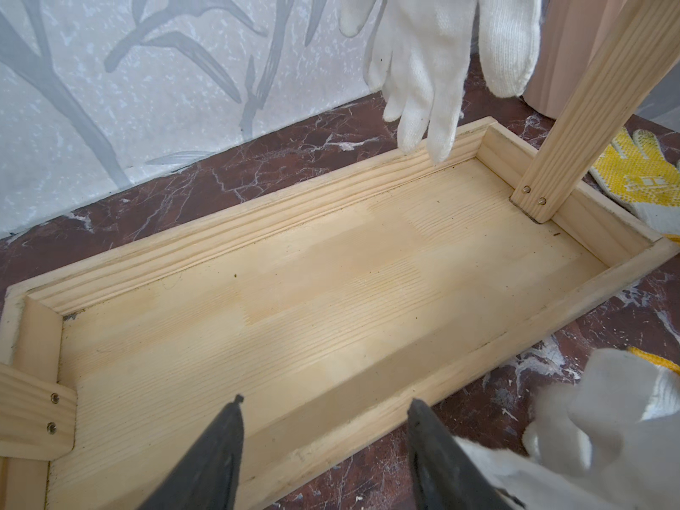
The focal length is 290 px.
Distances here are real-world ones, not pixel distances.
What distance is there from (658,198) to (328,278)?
41.7 centimetres

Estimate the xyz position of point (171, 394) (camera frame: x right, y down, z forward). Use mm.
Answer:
(-146, 112, 237)

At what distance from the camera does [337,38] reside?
477mm

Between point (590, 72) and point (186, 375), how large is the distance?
0.436 metres

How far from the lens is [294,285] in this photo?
0.300m

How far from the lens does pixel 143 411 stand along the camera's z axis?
22.9 centimetres

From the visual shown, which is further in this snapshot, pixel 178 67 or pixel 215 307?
pixel 178 67

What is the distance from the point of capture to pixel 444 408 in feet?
0.795

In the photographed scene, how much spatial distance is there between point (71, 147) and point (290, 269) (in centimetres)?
33.6

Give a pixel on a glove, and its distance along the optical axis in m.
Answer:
[426, 66], 0.187 m

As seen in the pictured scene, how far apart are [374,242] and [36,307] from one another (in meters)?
0.336

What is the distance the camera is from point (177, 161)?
1.452 feet

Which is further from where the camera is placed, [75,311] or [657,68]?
[75,311]

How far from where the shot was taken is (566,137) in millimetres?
295

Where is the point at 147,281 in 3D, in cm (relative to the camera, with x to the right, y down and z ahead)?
(-20.7, 2.7, 29.4)

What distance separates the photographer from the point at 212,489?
0.071 m

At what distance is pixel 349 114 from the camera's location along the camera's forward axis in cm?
49.9

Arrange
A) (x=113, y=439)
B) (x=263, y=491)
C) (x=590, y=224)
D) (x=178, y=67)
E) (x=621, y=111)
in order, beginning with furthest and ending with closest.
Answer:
(x=178, y=67)
(x=590, y=224)
(x=621, y=111)
(x=113, y=439)
(x=263, y=491)
